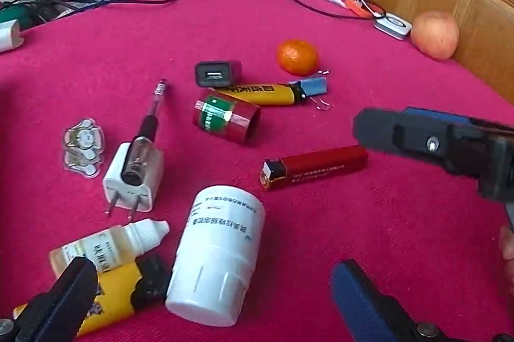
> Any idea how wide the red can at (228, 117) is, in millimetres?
The red can at (228, 117) measures 27 millimetres across.
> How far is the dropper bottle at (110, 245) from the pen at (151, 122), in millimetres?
The dropper bottle at (110, 245) and the pen at (151, 122) are 79 millimetres apart.
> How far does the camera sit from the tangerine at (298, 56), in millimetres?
The tangerine at (298, 56) has a depth from the camera of 277 millimetres.
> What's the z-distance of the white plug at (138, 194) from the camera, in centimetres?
The camera sees the white plug at (138, 194) at a depth of 16 centimetres.
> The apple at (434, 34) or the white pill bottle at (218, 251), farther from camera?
Of the apple at (434, 34) and the white pill bottle at (218, 251), the more distant from the viewpoint is the apple.
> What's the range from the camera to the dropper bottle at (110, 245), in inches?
Measured from the camera, the dropper bottle at (110, 245) is 6 inches away.
